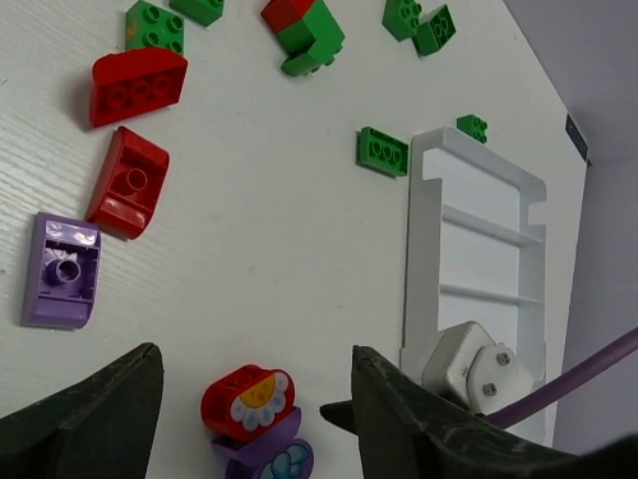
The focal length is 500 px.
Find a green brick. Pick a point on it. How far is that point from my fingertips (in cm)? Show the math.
Where the fingertips would meet: at (255, 356), depth ≈ 14.9 cm
Green brick: at (153, 26), depth ≈ 30.7 cm
Forward = object depth - fingertip depth = 30.7 - 14.9 = 15.8 cm
Right of the fingertips ≈ -6.9 cm
Down from the fingertips ≈ -18.6 cm
Total distance = √(forward² + right² + down²) = √(15.8² + (-6.9)² + (-18.6)²) = 25.4 cm
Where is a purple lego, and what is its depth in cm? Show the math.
Position in the image: (66, 244)
Edge pixels: (55, 327), (69, 218)
Size in pixels = √((69 - 55)² + (327 - 218)²) = 110 px
Physical size ≈ 6.1 cm
Distance = focal length · physical size / size in pixels = 500 · 6.1 / 110 = 27.7 cm
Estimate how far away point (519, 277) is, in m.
0.68
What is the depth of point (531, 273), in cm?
67.2
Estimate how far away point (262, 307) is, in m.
0.39
